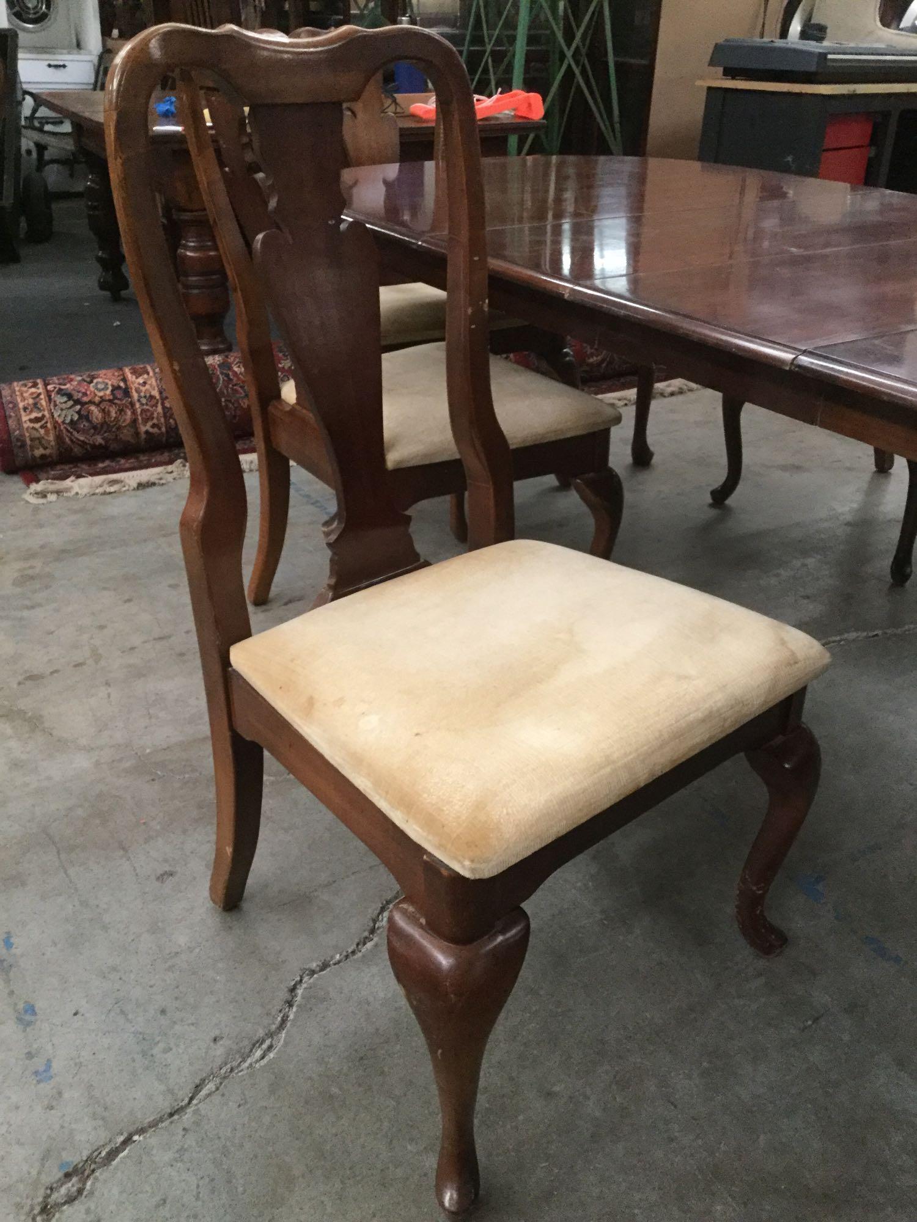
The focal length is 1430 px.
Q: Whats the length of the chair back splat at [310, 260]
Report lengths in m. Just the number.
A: 0.50
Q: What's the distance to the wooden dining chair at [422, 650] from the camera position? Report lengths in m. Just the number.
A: 1.23
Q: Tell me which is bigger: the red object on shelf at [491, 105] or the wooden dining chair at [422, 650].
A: wooden dining chair
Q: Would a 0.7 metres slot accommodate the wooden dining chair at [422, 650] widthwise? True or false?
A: True.
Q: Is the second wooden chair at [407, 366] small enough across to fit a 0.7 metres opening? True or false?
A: True.
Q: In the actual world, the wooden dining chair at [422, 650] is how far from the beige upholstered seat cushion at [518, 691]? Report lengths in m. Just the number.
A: 0.10
